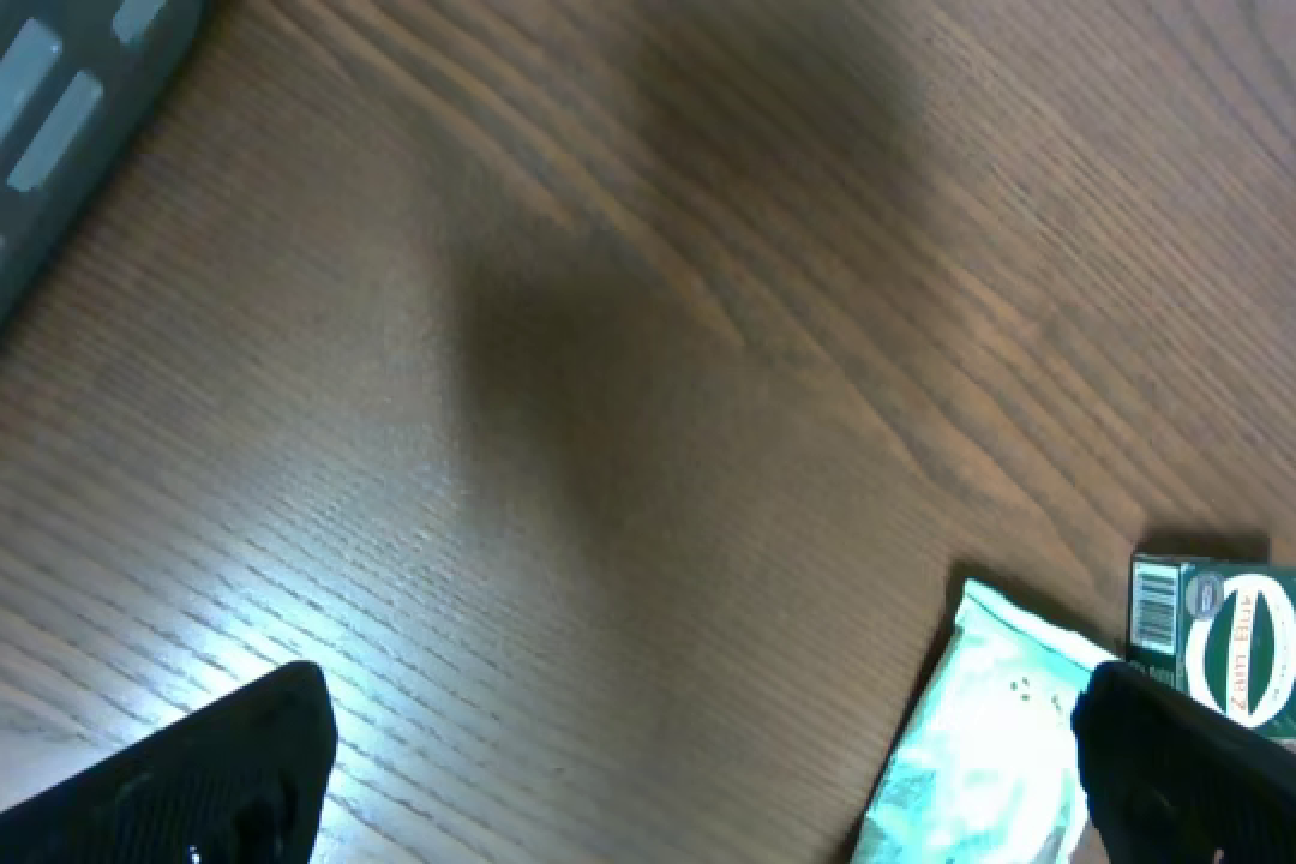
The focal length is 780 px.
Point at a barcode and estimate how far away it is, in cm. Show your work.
Position in the image: (1153, 615)
Endpoints: (1152, 648), (1155, 567)
Apparent span = sqrt((1155 - 1152)**2 + (648 - 567)**2) = 81 px
True span ~ 2.9 cm
Distance from the camera = focal length * true span / apparent span = 780 * 2.9 / 81 = 27.9 cm
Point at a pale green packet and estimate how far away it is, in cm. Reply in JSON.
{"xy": [982, 800], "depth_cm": 23.9}
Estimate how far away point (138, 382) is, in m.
0.201
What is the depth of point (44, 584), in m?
0.196
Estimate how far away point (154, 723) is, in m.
0.202
